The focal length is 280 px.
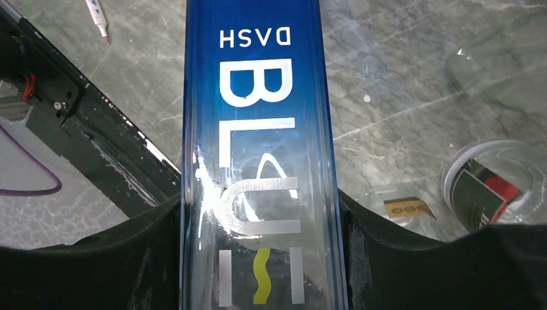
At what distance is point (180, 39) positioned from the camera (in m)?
0.315

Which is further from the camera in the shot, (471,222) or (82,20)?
(82,20)

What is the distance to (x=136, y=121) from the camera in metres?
0.358

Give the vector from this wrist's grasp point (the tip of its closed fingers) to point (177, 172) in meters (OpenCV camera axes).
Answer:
(-0.127, 0.006, 0.216)

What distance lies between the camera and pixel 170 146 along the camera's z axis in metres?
0.357

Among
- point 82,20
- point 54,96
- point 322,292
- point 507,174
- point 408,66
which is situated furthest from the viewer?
point 54,96

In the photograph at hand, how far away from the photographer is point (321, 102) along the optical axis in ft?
0.365

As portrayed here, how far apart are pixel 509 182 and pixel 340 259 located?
0.567 feet

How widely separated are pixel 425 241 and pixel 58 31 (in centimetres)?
45.2

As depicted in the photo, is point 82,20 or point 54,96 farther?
point 54,96

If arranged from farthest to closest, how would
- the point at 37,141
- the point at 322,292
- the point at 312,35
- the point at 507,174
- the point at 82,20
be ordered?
the point at 37,141 > the point at 82,20 > the point at 507,174 > the point at 312,35 > the point at 322,292

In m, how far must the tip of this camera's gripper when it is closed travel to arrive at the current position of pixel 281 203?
0.048

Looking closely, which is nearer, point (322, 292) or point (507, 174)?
point (322, 292)

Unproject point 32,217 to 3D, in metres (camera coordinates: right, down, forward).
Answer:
(-0.393, 0.103, 0.442)

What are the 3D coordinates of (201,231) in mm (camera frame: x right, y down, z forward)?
(-28, 28, 101)

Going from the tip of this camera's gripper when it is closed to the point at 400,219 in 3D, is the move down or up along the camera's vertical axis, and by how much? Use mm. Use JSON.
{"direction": "down", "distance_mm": 37}

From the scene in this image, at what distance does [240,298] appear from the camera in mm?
96

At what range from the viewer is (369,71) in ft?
0.923

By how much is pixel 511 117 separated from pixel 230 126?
290 mm

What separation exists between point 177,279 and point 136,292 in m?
0.028

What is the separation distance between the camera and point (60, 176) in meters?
0.406

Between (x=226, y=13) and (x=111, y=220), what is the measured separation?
399mm

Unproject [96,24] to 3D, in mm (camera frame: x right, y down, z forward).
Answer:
(-211, -149, 320)

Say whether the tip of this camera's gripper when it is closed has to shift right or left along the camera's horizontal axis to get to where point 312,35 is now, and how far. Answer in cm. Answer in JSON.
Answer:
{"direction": "right", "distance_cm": 2.0}

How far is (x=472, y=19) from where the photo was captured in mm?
251

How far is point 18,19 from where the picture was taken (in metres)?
0.352

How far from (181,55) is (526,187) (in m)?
0.335
